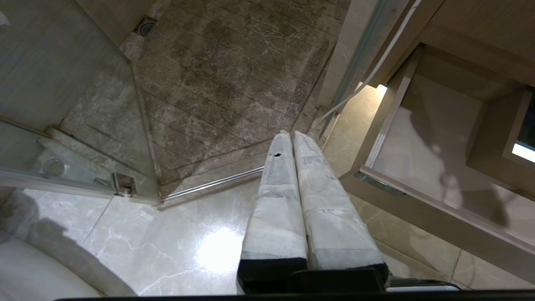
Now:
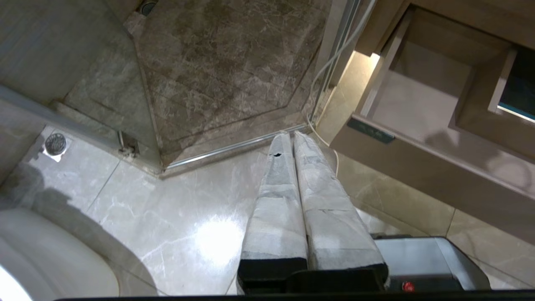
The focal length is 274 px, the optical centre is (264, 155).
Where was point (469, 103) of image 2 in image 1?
[480, 144]
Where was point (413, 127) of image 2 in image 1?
[421, 167]
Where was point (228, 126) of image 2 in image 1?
[229, 155]
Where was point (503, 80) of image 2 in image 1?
[518, 125]
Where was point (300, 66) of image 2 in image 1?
[303, 91]
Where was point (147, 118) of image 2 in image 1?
[145, 146]
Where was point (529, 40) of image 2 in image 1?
out of view
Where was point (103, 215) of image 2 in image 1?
[99, 247]
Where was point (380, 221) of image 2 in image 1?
[386, 255]
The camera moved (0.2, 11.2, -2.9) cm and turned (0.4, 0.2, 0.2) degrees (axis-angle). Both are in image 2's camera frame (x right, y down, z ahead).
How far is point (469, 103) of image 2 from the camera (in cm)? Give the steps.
Same point in image 1: (480, 144)
Lens distortion: small
Without the rotation = (480, 144) rotated by (-0.4, -0.2, -0.2) degrees = (478, 145)
Parallax in y = 145 - 103 = 42 px
Pixels from centre = 145 - 155 = -10 px
Depth = (focal length × move down - pixels from centre × move ahead) / parallax = (274 × 11.2 - (-10) × (-2.9)) / 42 = (3068.8 - 29) / 42 = 3039.8 / 42 = 72.4 cm
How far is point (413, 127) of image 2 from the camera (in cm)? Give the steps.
Same point in image 1: (421, 167)
Lens distortion: small
Without the rotation = (421, 167) rotated by (-0.4, -0.2, -0.2) degrees = (420, 168)
Parallax in y = 168 - 127 = 41 px
Pixels from centre = 168 - 155 = 13 px
Depth = (focal length × move down - pixels from centre × move ahead) / parallax = (274 × 11.2 - 13 × (-2.9)) / 41 = (3068.8 - (-37.7)) / 41 = 3106.5 / 41 = 75.8 cm
